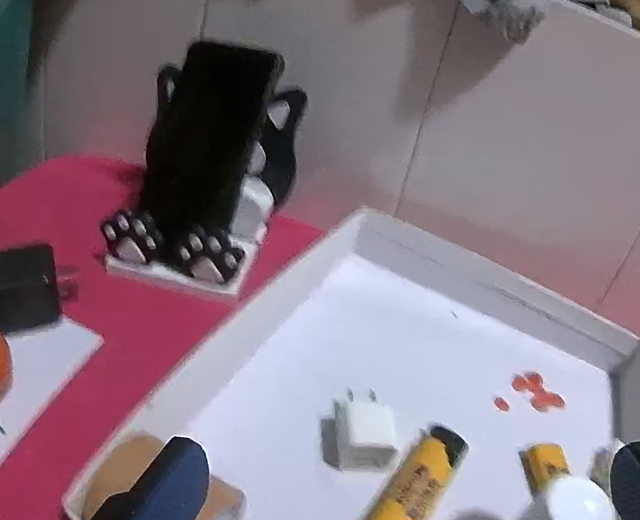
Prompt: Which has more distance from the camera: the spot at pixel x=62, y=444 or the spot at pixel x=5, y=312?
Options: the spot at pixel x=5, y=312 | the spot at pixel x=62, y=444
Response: the spot at pixel x=5, y=312

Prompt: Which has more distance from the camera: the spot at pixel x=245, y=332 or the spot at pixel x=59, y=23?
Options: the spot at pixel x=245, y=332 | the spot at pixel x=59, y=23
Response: the spot at pixel x=59, y=23

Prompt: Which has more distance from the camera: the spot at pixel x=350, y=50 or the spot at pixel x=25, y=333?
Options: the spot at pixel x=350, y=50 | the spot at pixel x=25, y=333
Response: the spot at pixel x=350, y=50

